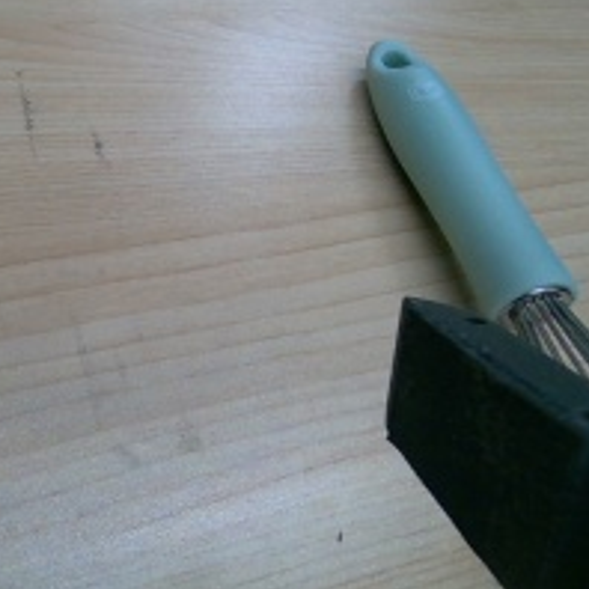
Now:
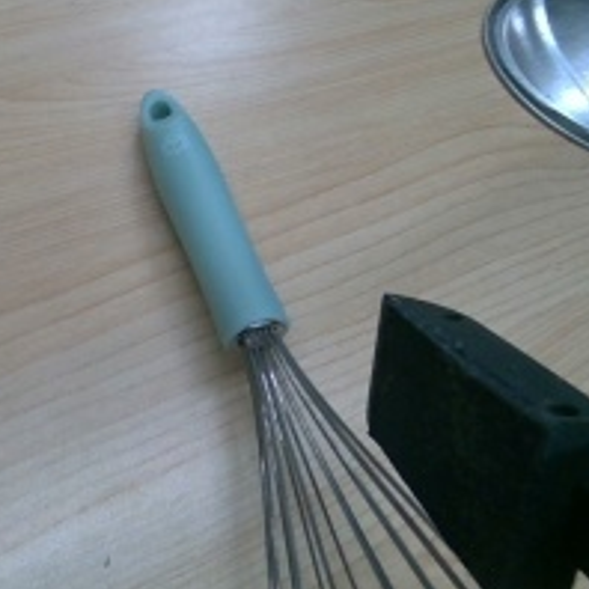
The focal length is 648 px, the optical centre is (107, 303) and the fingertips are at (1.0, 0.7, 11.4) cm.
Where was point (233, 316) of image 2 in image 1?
[507, 279]
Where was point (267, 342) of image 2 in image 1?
[550, 312]
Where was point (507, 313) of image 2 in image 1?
out of view
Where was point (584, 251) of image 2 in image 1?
out of view
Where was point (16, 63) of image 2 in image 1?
out of view
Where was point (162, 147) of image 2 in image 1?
[407, 92]
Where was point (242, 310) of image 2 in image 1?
[520, 273]
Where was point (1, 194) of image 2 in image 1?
[209, 113]
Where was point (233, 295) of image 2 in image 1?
[506, 256]
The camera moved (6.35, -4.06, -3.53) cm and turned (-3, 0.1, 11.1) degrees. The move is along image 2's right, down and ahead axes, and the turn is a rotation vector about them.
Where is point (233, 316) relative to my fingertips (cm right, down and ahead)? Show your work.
Match in image 1: (507, 279)
Lens distortion: small
Corrected for the turn = (507, 279) rotated by (3, -0.1, -11.1) degrees = (493, 168)
Disparity in x = 493 - 233 = 260 px
Pixels from centre = 493 - 107 = 386 px
Depth = (focal length × move right - pixels from centre × move ahead) / disparity = (648 × 6.35 - 386 × (-3.53)) / 260 = (4114.8 - (-1362.58)) / 260 = 5477.38 / 260 = 21.1 cm
Right of the camera = (x - centre x) × depth / focal length = (233 - 107) × 21.1 / 648 = 4.1 cm
Down from the camera = (y - centre y) × depth / focal length = (316 - 303) × 21.1 / 648 = 0.4 cm
Offset = (right, down, depth) - fingertips = (4.1, 0.4, 21.1) - (1.0, 0.7, 11.4) = (3.1, -0.3, 9.7) cm
Would the fingertips close on that exact spot? no
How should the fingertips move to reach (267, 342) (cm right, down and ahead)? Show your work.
Match in image 1: (550, 312)
Lens distortion: small
Corrected for the turn = (550, 312) rotated by (3, -0.1, -11.1) degrees = (540, 193)
Disparity in x = 540 - 267 = 273 px
Pixels from centre = 540 - 107 = 433 px
Depth = (focal length × move right - pixels from centre × move ahead) / disparity = (648 × 6.35 - 433 × (-3.53)) / 273 = (4114.8 - (-1528.49)) / 273 = 5643.29 / 273 = 20.7 cm
Right of the camera = (x - centre x) × depth / focal length = (267 - 107) × 20.7 / 648 = 5.1 cm
Down from the camera = (y - centre y) × depth / focal length = (342 - 303) × 20.7 / 648 = 1.2 cm
Offset = (right, down, depth) - fingertips = (5.1, 1.2, 20.7) - (1.0, 0.7, 11.4) = (4.1, 0.5, 9.3) cm
Would the fingertips close on that exact spot? no
